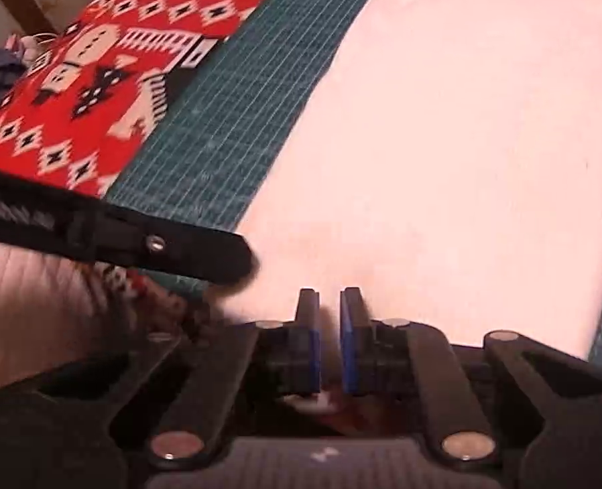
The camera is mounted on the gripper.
the folded cloth seen at (476, 141) camera distance (cm): 18
the surface at (244, 71) depth from viewpoint (cm): 31
more remote of the surface at (21, 23) and the surface at (424, 419): surface at (21, 23)
closer to camera (the surface at (223, 309) vs the surface at (148, 104)): surface at (223, 309)
depth at the surface at (78, 26) (cm): 45
the surface at (269, 153) camera depth (cm): 26
point-to-point distance the surface at (424, 419)–the folded cloth seen at (476, 141) (cm): 14
